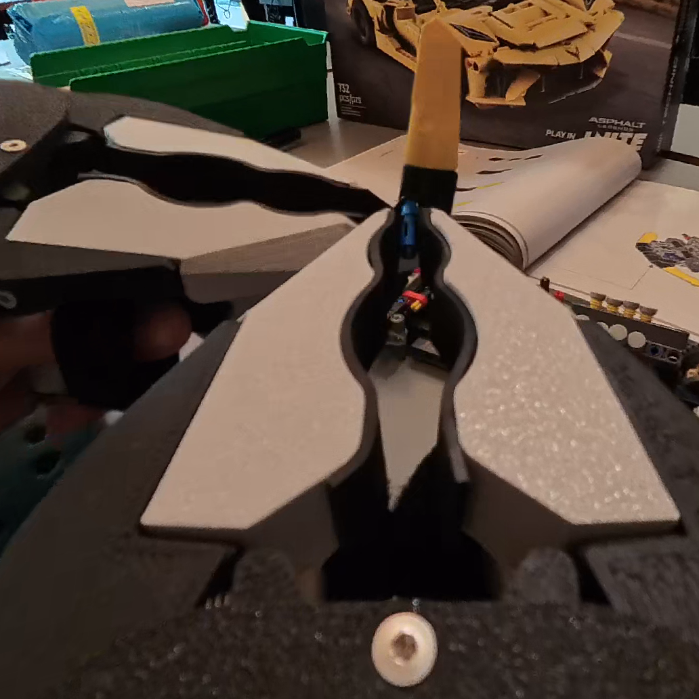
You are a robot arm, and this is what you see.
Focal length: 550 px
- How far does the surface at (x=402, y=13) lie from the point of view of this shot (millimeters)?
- 522 mm.
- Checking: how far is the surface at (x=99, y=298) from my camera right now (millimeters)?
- 139 mm.
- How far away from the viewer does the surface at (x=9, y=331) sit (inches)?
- 6.5 in.
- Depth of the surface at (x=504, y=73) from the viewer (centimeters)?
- 48.3 cm.
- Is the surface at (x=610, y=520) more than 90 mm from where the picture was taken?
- No.
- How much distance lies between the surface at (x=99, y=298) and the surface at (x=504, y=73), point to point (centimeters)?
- 47.9 cm.
